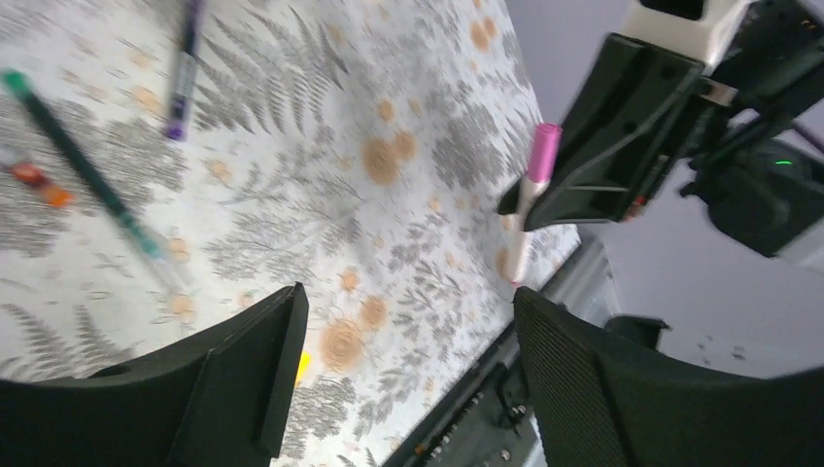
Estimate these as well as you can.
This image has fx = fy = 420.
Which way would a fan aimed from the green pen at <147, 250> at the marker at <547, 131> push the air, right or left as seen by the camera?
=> Right.
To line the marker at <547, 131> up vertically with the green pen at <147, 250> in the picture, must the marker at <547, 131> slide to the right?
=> No.
